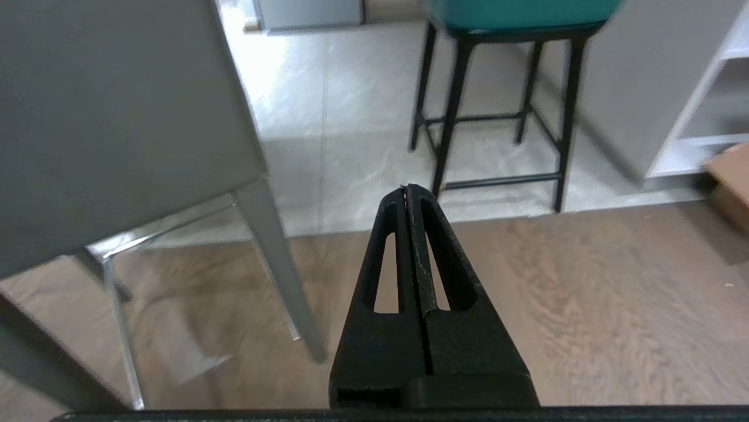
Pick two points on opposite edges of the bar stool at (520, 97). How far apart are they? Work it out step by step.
Physical span ≈ 46.8 cm
Edge pixels: (418, 86), (575, 104)
Span in the image = sqrt((575 - 418)^2 + (104 - 86)^2) = 158 px
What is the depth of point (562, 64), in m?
1.49
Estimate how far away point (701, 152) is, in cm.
113.5
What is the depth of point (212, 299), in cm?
99.3
